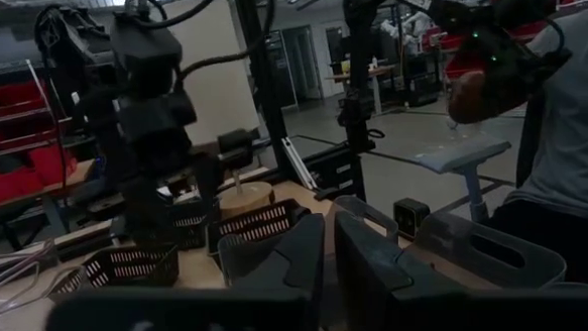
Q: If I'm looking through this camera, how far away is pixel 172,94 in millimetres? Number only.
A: 328
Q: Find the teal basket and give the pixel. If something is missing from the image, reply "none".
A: none
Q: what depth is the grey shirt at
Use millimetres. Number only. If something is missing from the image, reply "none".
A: 508
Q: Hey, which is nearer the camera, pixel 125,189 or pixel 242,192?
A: pixel 125,189
